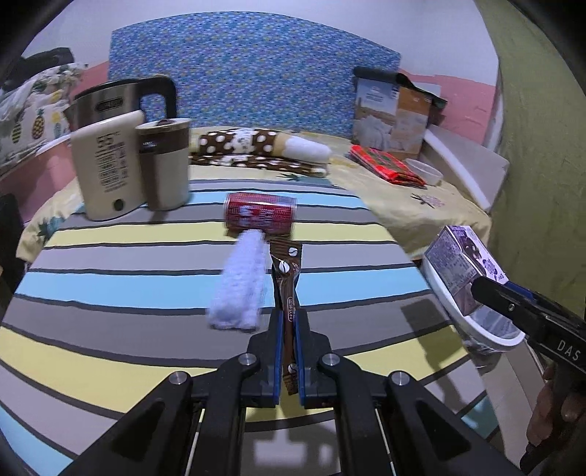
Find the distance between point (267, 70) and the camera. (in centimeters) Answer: 100.0
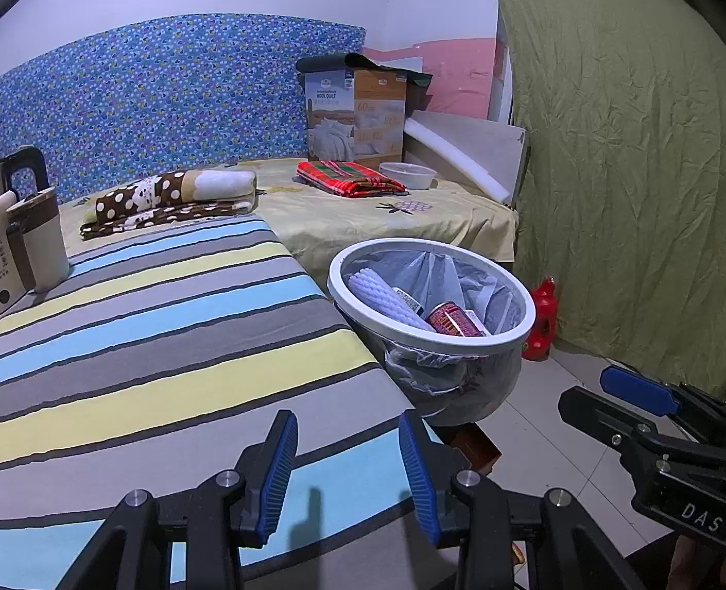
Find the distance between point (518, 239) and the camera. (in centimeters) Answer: 111.5
